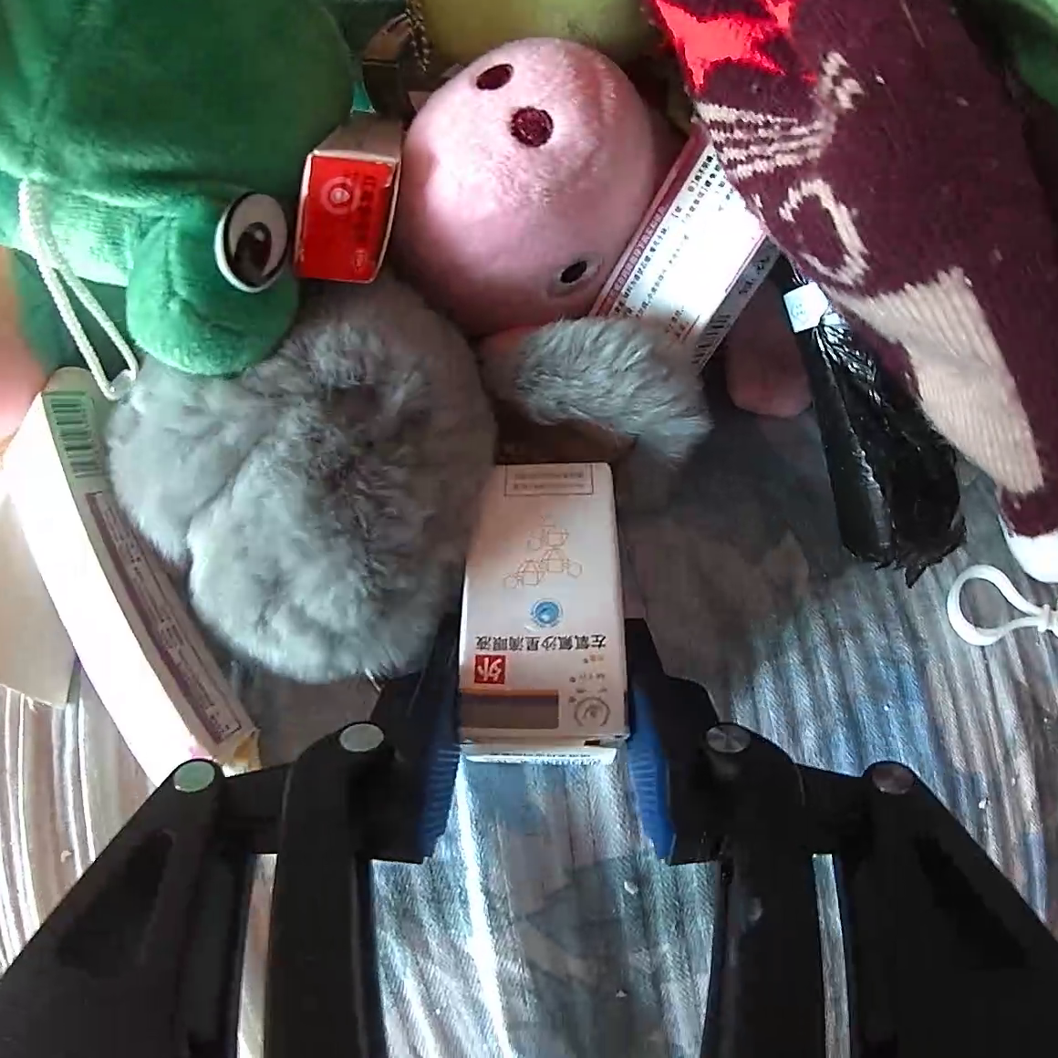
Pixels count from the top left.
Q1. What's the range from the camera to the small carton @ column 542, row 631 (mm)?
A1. Approximately 103 mm.

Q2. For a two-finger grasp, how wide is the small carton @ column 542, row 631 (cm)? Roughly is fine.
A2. Approximately 3 cm.

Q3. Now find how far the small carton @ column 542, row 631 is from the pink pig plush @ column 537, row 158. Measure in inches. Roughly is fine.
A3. Approximately 3 in.

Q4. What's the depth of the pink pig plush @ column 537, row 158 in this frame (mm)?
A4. Approximately 86 mm.

